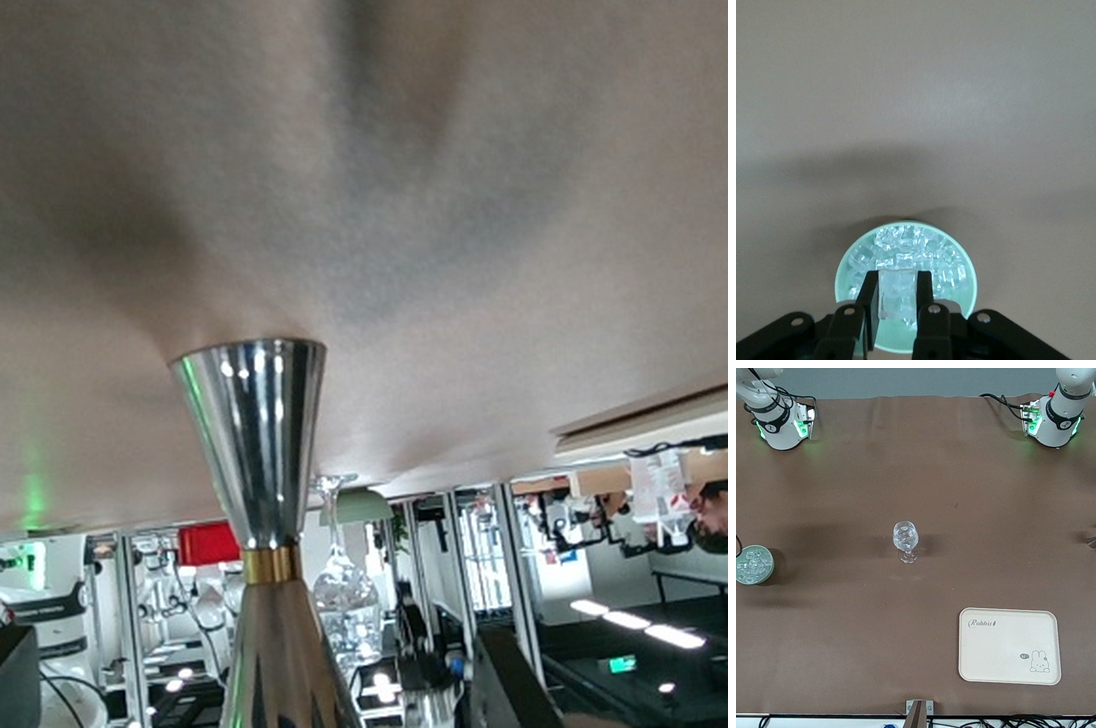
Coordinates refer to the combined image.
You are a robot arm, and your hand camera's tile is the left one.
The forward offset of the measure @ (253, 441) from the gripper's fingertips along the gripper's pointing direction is 1.7 cm.
